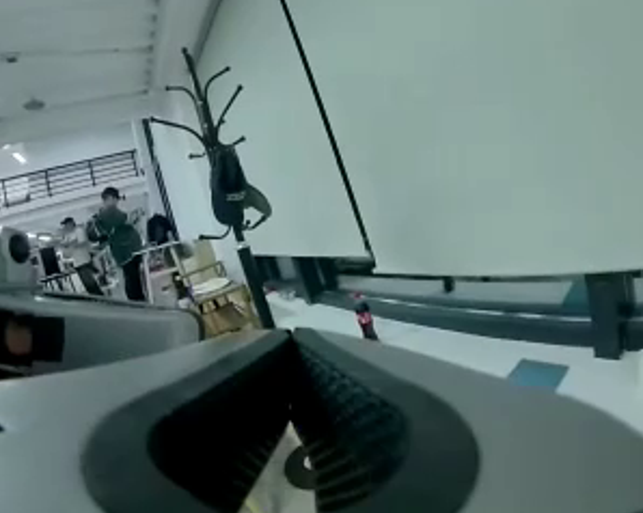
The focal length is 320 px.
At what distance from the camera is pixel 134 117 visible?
3390mm

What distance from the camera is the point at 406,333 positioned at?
1.430 m

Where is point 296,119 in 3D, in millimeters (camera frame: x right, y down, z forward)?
(-118, -663, 1483)

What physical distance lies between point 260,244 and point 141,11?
7.188 ft

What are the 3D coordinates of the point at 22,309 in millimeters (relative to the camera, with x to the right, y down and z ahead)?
(-120, 29, 106)

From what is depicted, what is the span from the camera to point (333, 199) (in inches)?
58.73

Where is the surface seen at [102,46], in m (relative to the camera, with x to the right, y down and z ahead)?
(-1.986, -1.802, 2.137)

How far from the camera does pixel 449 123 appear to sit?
0.859 meters

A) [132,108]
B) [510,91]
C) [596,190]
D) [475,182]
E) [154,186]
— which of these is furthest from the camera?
[154,186]

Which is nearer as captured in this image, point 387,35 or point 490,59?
point 490,59

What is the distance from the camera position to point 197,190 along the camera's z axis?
9.565 feet

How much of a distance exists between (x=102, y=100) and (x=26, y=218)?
275.9cm

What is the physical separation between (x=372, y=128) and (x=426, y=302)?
853 mm

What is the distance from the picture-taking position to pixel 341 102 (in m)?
1.185

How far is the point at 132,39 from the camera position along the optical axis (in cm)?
224.8

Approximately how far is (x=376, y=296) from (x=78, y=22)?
2.981m

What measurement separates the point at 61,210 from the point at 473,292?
5.714 m

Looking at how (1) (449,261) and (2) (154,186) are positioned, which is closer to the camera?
(1) (449,261)

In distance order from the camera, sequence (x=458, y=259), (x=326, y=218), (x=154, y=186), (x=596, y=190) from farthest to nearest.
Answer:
(x=154, y=186) → (x=326, y=218) → (x=458, y=259) → (x=596, y=190)

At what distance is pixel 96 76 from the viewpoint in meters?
2.549

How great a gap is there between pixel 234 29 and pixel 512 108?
1.771 metres

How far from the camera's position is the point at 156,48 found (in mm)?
2351

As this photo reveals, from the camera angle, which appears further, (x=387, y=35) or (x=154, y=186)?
(x=154, y=186)
